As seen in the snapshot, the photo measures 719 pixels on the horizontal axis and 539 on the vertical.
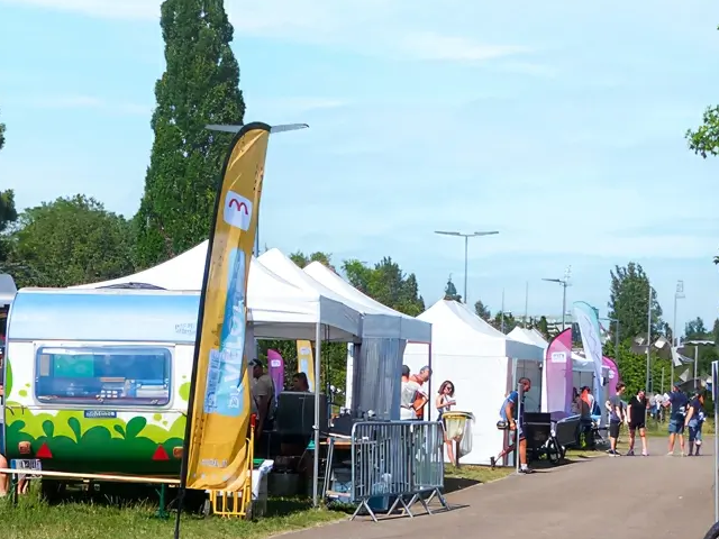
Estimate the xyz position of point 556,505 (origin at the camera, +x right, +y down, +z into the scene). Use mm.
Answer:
(1950, 2362, 18542)

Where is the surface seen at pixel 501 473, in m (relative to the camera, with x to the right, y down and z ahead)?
(1.96, 2.85, 25.92)

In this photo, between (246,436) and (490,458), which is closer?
(246,436)

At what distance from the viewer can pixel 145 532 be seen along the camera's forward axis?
1364 centimetres

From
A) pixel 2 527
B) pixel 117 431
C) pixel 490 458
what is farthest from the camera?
pixel 490 458

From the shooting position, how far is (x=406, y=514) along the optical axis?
1667cm

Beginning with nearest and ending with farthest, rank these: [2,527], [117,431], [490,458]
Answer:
[2,527], [117,431], [490,458]

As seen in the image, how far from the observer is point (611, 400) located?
43.2 metres

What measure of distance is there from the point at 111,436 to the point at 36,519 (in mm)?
1958

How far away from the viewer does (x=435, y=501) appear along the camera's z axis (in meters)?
18.2

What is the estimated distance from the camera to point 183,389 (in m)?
16.3

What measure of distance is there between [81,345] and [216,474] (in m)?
2.57

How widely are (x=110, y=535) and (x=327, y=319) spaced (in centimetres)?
474

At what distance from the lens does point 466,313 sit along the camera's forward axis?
30.5 m

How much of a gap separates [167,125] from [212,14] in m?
3.79

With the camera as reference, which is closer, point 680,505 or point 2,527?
point 2,527

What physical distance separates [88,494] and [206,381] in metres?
4.68

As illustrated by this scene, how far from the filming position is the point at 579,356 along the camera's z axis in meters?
39.6

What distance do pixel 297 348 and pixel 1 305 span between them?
18.9m

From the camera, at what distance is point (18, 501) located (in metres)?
16.1

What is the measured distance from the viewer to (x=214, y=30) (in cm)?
5796

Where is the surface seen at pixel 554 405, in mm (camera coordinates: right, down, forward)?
(3572, 2528, 34368)
